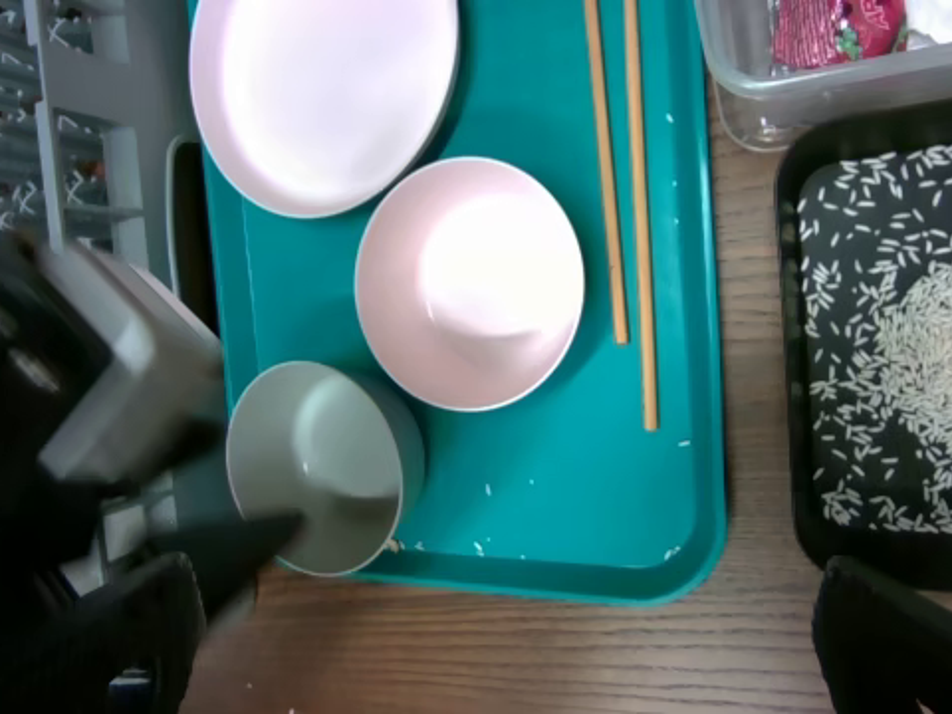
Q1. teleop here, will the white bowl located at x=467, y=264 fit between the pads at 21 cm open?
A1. Yes.

